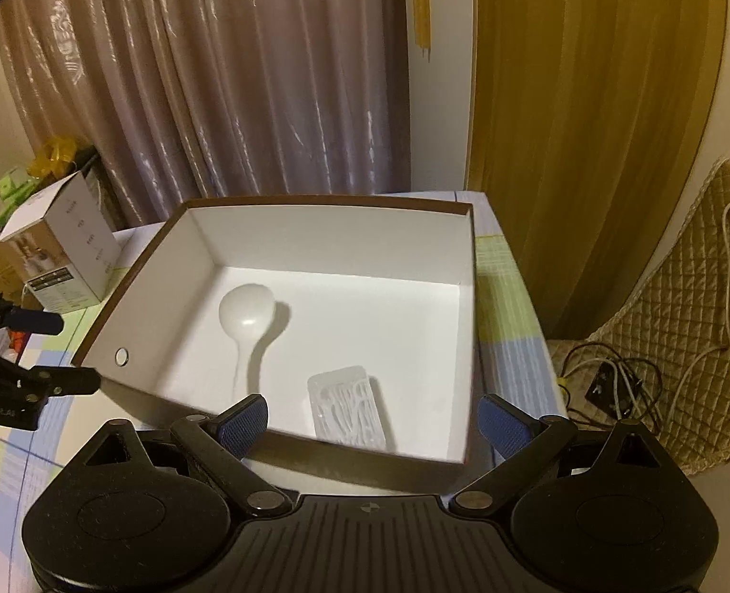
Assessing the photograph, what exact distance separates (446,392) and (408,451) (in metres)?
0.070

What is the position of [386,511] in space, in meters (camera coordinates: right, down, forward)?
(0.004, 0.037, 0.053)

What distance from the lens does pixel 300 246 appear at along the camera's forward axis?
0.416 m

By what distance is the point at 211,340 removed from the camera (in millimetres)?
392

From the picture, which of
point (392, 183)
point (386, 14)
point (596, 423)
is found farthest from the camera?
point (392, 183)

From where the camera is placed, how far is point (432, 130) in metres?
0.812

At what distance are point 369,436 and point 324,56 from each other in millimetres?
1260

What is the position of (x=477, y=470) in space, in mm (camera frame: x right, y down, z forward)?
(98, 152, 273)

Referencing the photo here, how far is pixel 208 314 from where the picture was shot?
0.421m

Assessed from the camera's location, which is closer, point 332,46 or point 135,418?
point 135,418

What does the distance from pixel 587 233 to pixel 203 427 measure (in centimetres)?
73.3

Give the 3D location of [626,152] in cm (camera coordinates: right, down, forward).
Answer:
(45.9, -26.2, 46.3)

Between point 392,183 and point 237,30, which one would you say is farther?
point 392,183

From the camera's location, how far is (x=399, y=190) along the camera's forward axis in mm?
1513

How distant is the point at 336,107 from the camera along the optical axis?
1223mm

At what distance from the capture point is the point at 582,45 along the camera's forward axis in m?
0.342

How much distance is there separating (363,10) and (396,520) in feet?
4.360

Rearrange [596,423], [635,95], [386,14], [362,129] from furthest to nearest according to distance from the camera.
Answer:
[362,129] → [386,14] → [596,423] → [635,95]

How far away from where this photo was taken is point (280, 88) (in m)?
1.165

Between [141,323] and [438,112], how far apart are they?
0.709 meters

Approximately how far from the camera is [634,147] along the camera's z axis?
0.454m

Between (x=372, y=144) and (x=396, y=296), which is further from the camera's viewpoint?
(x=372, y=144)

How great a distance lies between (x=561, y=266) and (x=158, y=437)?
0.770 metres
